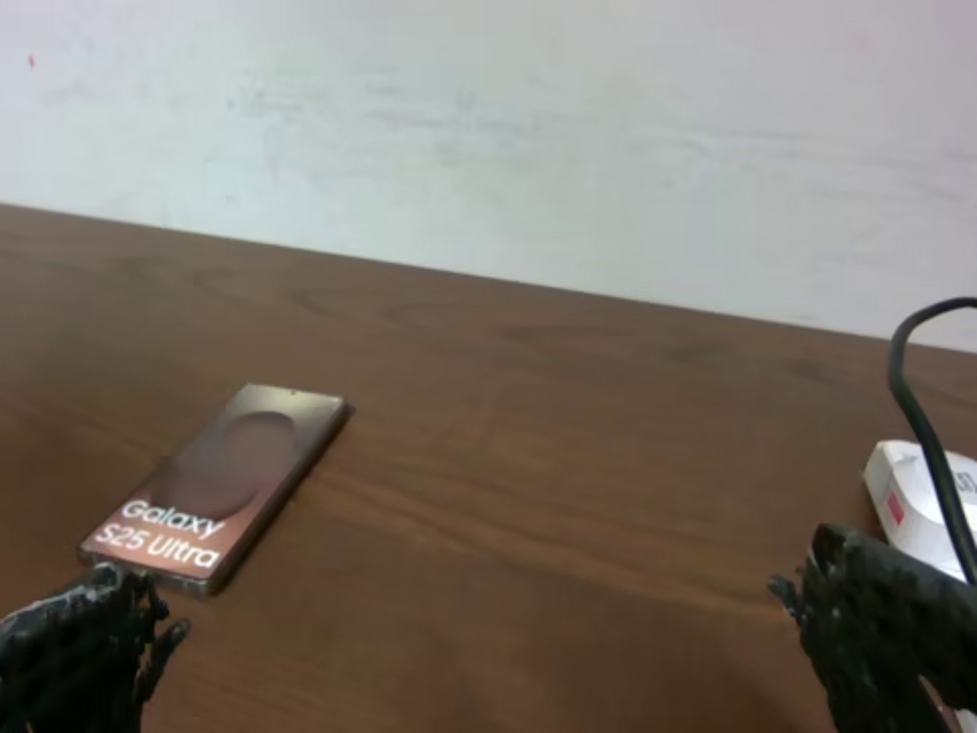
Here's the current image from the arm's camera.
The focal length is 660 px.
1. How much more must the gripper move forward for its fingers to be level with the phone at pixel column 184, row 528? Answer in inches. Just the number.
7.5
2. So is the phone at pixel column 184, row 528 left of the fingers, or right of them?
left
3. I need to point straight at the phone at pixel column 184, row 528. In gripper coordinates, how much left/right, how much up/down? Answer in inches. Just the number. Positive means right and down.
(-5.2, 5.5)
